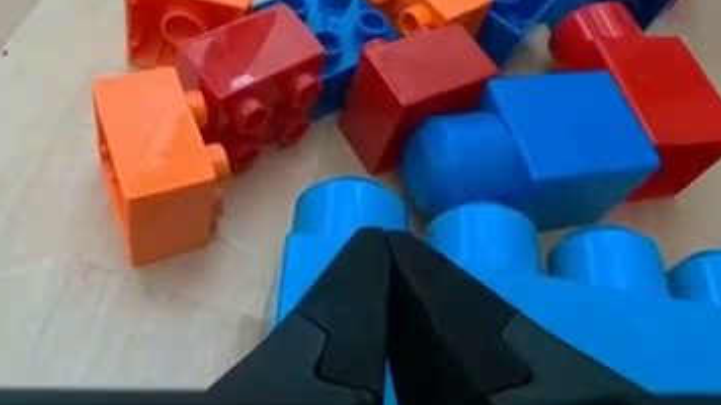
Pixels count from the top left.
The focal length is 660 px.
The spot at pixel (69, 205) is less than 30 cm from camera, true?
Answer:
yes
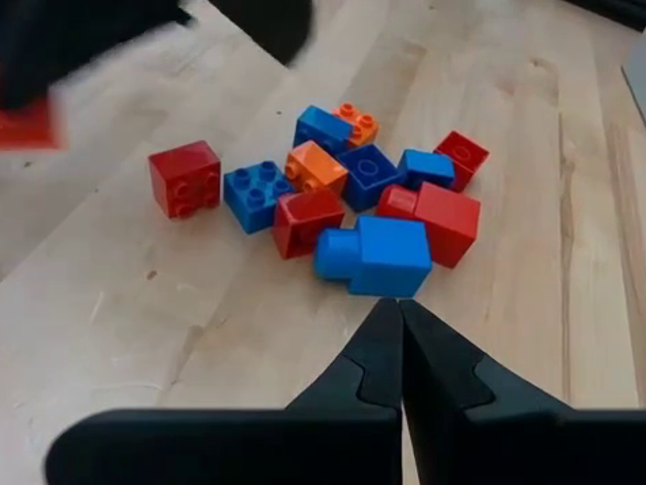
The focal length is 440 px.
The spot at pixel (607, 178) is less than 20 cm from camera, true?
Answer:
no
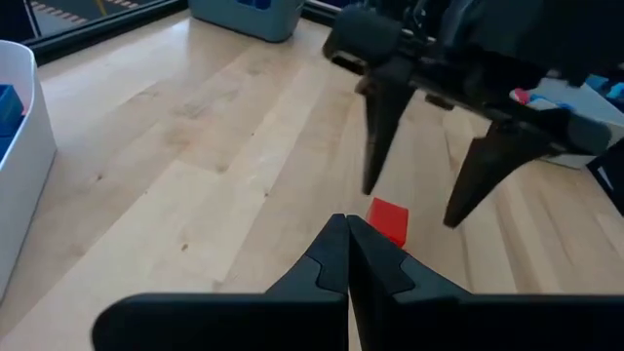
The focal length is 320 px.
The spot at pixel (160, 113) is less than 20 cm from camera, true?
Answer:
no
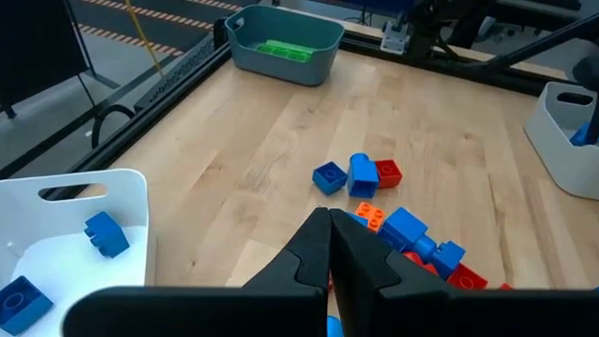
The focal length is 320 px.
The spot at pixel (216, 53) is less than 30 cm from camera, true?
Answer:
no
